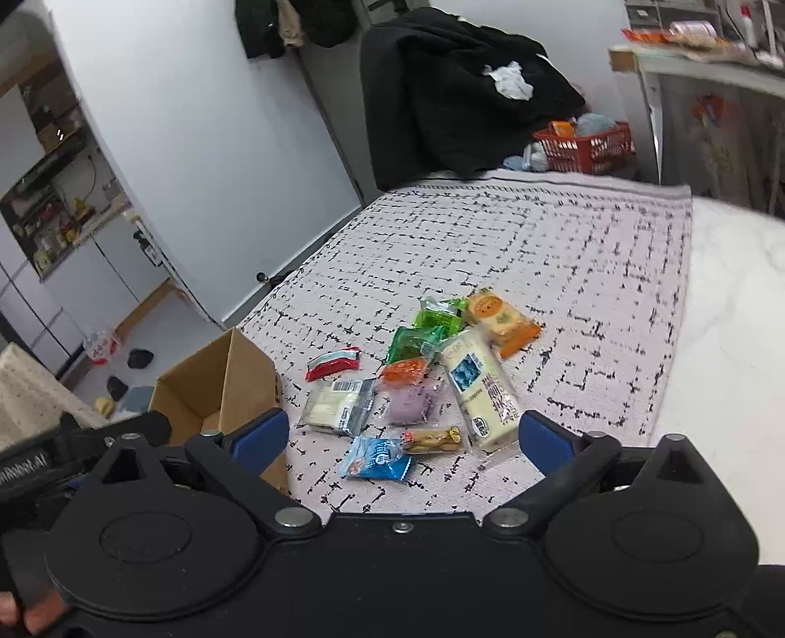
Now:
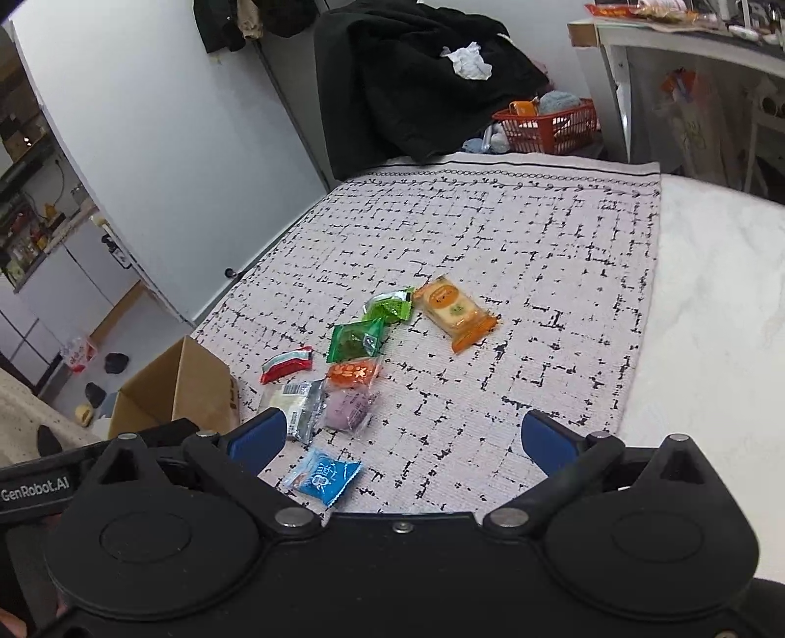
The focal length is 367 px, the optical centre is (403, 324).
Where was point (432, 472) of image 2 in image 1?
[481, 467]
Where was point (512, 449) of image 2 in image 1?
hidden
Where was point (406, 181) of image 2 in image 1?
[450, 194]
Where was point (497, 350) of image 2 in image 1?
[542, 355]
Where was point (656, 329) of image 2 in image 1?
[687, 341]
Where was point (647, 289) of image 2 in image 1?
[679, 304]
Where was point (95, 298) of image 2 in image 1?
[122, 293]
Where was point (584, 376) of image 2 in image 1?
[622, 381]
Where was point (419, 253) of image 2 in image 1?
[465, 263]
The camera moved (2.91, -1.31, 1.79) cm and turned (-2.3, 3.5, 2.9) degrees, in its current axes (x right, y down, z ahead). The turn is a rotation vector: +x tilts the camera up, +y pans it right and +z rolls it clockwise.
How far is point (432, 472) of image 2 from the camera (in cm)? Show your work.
In image 1: (481, 467)
Lens distortion: too large to triangulate
Depth by eye: about 26.8 cm
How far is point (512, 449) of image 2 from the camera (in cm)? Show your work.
In image 1: hidden, so can't triangulate
Depth by eye: about 25.8 cm
